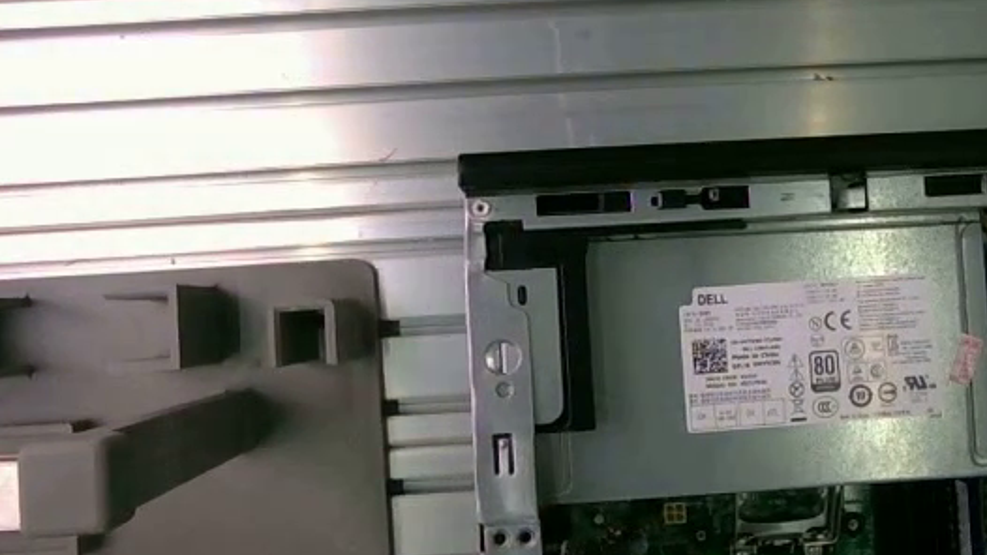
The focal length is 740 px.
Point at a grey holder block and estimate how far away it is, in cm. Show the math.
Pixel: (203, 332)
Edges: (169, 290), (175, 370)
Size in the image = √((175 - 169)² + (370 - 290)²) = 80 px
True size ≈ 3.6 cm
Depth = focal length · true size / size in the image = 740 · 3.6 / 80 = 33.3 cm
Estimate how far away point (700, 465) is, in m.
0.218
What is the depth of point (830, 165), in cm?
21.0
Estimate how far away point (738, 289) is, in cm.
21.9
